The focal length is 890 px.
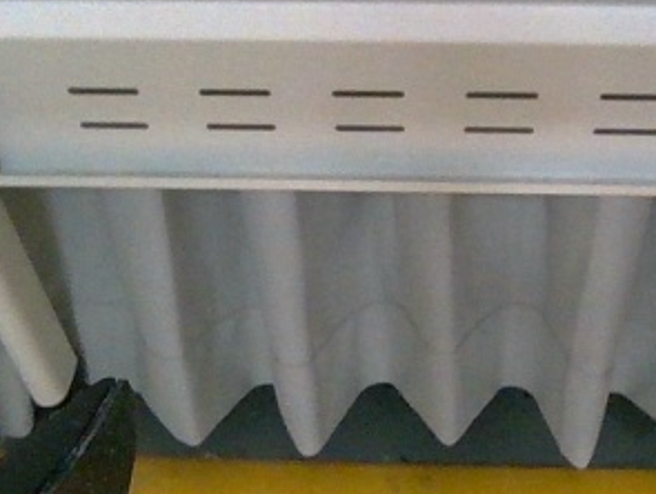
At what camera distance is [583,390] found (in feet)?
2.41

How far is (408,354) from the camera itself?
2.610 ft

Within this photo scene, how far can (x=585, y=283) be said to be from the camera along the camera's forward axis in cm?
68.7

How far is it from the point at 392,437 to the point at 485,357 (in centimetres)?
13.1

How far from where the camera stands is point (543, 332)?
2.486ft

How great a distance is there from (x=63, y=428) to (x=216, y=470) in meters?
0.78

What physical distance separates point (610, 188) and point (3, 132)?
409 millimetres

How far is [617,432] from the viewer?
0.83 meters

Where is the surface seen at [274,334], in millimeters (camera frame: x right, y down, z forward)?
(-44, 74, 764)

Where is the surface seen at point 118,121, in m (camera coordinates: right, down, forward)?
(-0.135, -0.083, 0.589)

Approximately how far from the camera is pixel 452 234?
693 mm

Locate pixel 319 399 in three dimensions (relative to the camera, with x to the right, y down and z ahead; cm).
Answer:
(-0.6, 13.3, 79.4)

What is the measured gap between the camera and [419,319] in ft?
2.46

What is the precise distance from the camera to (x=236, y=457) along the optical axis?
0.86 metres

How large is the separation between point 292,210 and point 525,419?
323mm

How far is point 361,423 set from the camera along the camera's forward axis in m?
0.86

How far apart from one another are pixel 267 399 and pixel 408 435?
143mm

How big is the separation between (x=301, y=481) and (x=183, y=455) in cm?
11.8
